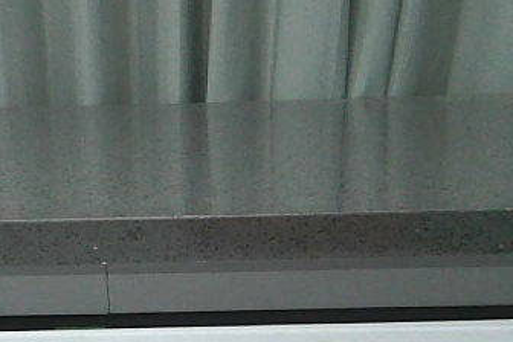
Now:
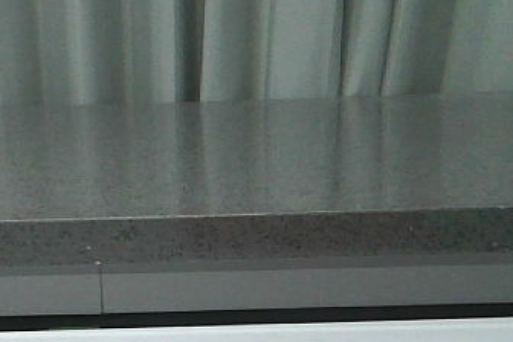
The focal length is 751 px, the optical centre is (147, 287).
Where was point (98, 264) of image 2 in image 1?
[104, 265]
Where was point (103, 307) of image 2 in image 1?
[109, 307]
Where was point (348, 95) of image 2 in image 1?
[354, 96]
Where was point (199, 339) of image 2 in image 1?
[204, 340]
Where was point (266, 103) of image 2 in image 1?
[272, 104]
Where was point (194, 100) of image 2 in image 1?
[200, 101]
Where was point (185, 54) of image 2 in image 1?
[191, 55]
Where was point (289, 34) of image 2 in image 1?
[295, 36]
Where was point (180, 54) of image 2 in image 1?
[186, 55]
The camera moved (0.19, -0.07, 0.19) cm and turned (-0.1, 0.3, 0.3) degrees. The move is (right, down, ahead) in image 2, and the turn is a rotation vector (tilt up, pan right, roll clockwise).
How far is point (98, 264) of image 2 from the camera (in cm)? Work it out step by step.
In image 1: (104, 265)
Lens distortion: small
Corrected for the turn = (104, 265) rotated by (0.1, -0.3, -0.3) degrees = (100, 264)
Shift in x = 100 - 98 = 2 px, too small to triangulate
Depth by eye ≈ 59.7 cm
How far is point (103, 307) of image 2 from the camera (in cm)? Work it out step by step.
In image 1: (109, 307)
Lens distortion: small
Corrected for the turn = (109, 307) rotated by (0.1, -0.3, -0.3) degrees = (105, 306)
Shift in x = 105 - 103 = 2 px, too small to triangulate
Depth by eye ≈ 61.3 cm
